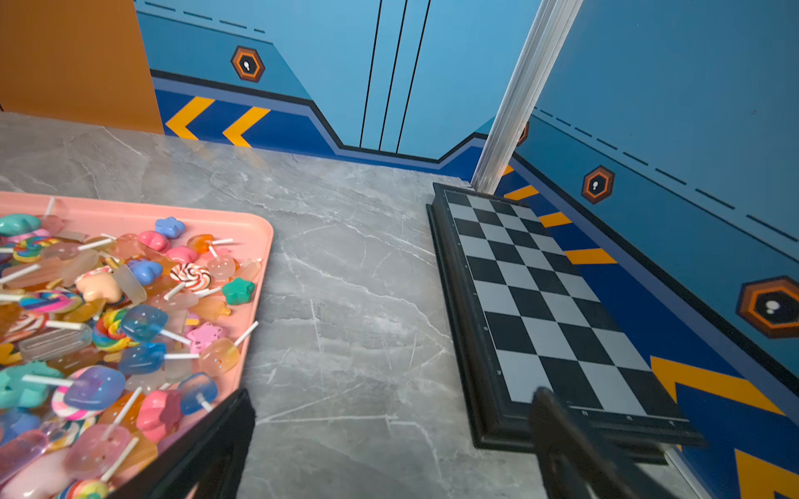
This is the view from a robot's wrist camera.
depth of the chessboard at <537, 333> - 24 cm
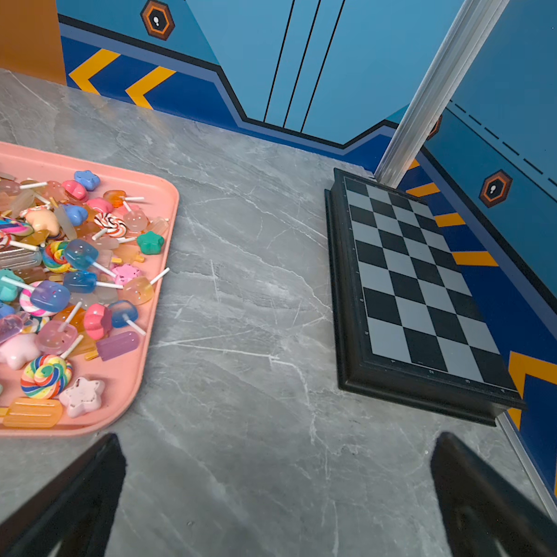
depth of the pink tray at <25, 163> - 33 cm
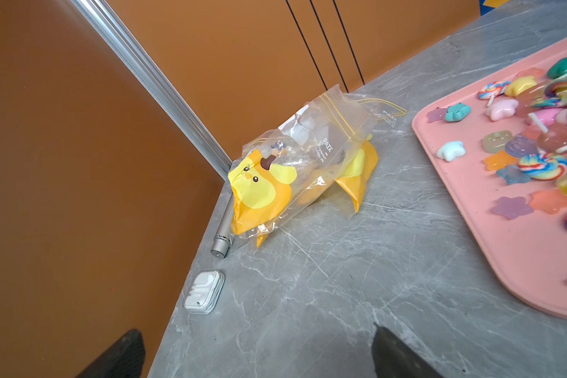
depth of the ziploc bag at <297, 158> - 31 cm
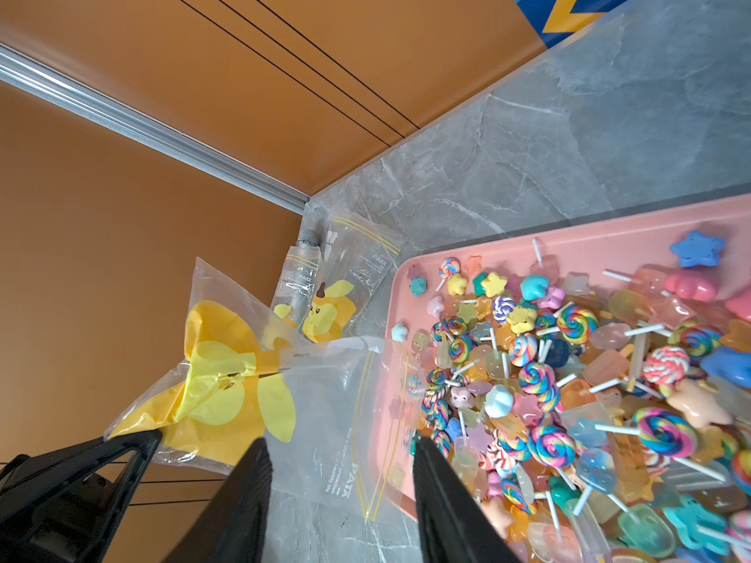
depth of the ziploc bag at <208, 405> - 20 cm
